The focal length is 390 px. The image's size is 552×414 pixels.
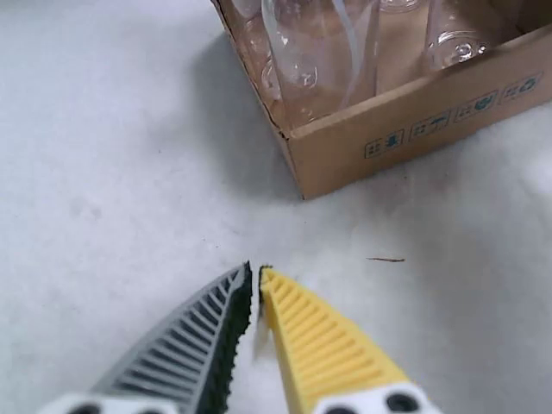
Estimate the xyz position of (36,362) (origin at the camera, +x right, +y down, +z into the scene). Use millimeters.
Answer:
(-111, 71, 179)

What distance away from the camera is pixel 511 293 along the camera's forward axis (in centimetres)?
15.7

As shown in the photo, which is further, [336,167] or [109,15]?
[109,15]

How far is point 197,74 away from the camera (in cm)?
25.8

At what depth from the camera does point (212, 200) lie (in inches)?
8.15

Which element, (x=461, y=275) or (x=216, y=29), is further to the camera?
(x=216, y=29)

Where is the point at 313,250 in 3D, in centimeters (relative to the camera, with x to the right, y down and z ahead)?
(1.7, 2.0, 18.3)

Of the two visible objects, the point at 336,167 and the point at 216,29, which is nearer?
the point at 336,167

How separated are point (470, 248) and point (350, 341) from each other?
3.91 inches

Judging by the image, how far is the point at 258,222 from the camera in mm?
195

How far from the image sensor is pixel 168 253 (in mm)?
196

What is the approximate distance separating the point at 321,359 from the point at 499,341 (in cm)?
9.5

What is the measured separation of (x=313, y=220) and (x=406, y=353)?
0.233ft

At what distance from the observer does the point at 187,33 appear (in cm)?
28.2

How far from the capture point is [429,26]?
23.1 centimetres

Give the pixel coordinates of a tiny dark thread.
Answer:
[385,260]

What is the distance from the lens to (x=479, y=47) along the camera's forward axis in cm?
21.4

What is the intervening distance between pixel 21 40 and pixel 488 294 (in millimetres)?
377
